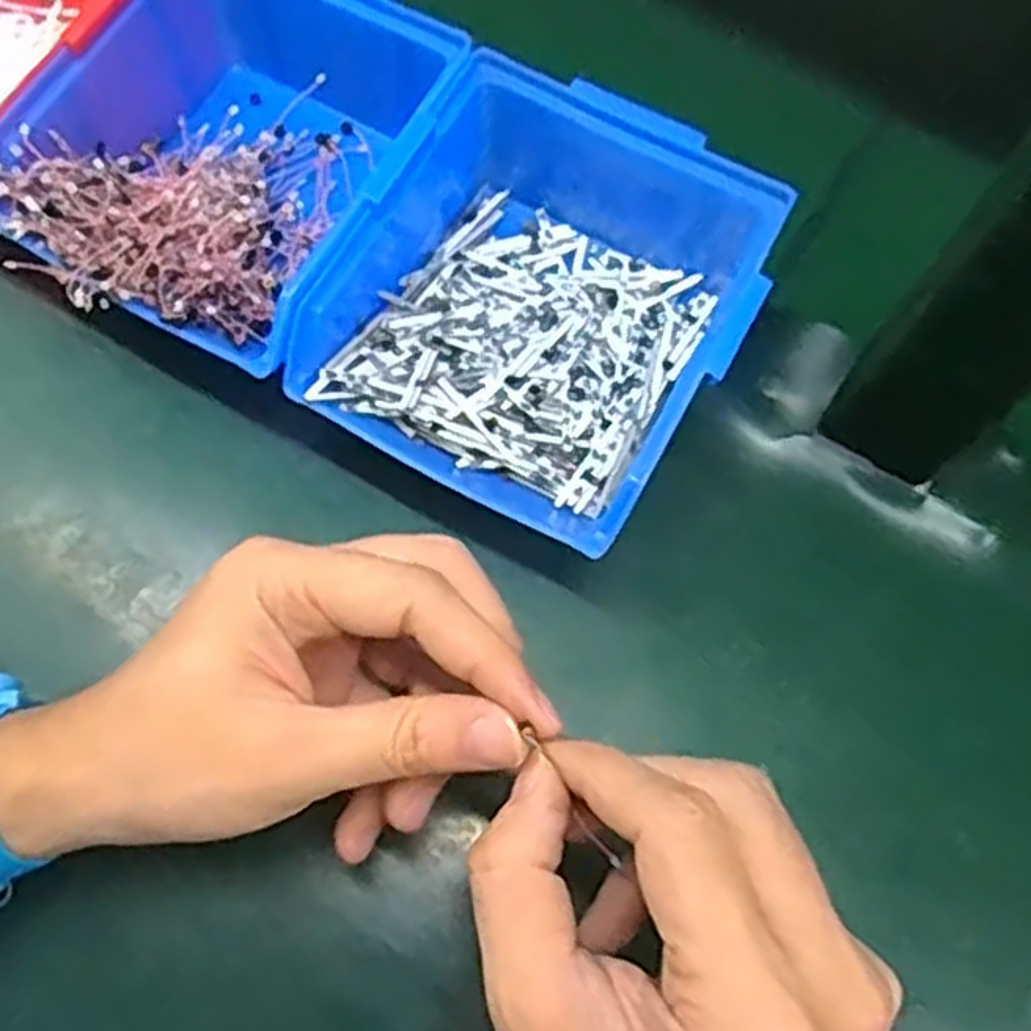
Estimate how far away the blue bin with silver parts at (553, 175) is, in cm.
35.0
